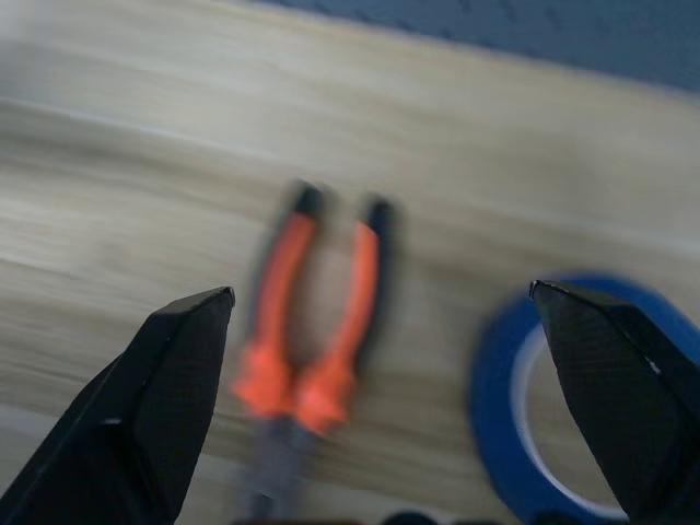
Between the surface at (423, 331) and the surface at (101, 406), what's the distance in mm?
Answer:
139 mm
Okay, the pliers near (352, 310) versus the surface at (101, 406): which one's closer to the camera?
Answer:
the surface at (101, 406)
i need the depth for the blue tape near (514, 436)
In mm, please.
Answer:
167 mm
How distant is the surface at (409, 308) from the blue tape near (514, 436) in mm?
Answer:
64 mm
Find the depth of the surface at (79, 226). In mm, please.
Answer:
189 mm
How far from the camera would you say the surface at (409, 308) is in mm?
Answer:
184 mm
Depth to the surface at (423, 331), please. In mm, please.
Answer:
181 mm
